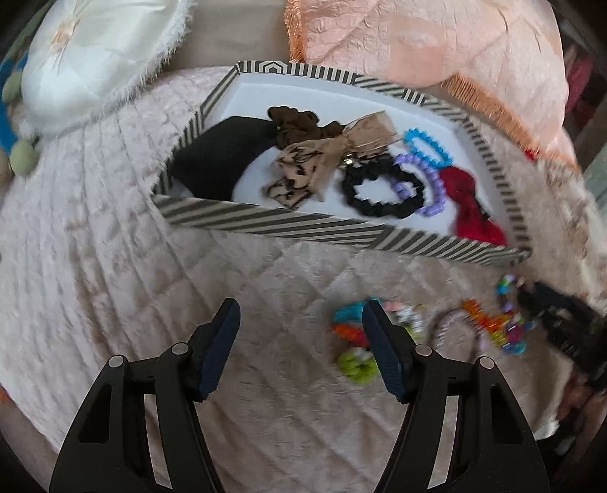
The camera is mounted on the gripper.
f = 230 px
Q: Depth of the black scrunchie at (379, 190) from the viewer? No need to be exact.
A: Estimated at 19 centimeters.
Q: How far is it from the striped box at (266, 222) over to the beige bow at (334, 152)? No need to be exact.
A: About 7 centimeters.
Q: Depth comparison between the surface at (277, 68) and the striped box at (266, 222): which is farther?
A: The more distant is the surface at (277, 68).
